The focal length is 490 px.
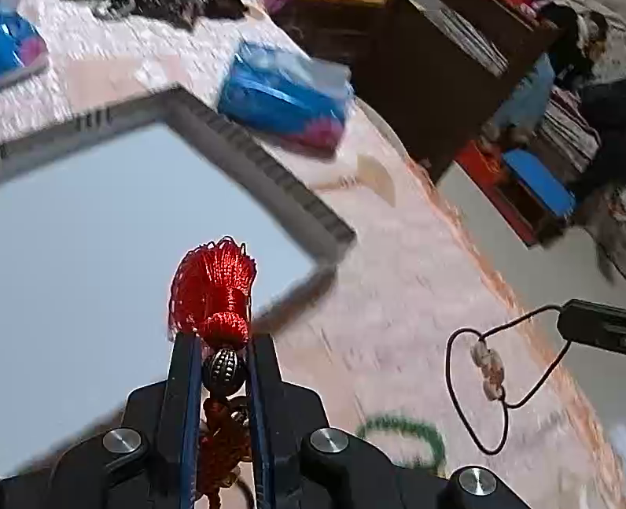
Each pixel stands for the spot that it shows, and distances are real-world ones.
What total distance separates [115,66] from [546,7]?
305.0 cm

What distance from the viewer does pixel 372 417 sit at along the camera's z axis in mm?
326

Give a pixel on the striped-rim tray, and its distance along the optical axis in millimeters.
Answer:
[266, 173], 414 millimeters

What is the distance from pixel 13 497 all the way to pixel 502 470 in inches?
14.26

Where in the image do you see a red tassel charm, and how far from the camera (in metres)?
(212,282), 0.130 metres

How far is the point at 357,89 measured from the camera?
109.6 centimetres

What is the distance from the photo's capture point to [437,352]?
385 millimetres

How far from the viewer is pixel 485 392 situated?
37.7cm

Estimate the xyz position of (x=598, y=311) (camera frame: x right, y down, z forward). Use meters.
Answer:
(0.149, 0.030, 0.218)

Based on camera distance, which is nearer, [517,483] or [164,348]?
[164,348]

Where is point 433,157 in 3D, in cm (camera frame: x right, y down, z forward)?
(25.1, -19.2, 95.8)

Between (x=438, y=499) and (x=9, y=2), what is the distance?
0.540 m

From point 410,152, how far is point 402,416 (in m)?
0.761

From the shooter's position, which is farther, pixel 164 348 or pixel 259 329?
pixel 259 329

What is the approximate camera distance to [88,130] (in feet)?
1.210

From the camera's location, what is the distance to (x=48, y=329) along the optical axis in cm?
27.5

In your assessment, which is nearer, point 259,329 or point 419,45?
point 259,329

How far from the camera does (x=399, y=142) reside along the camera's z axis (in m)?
1.028

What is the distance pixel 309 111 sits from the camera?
46.8 cm
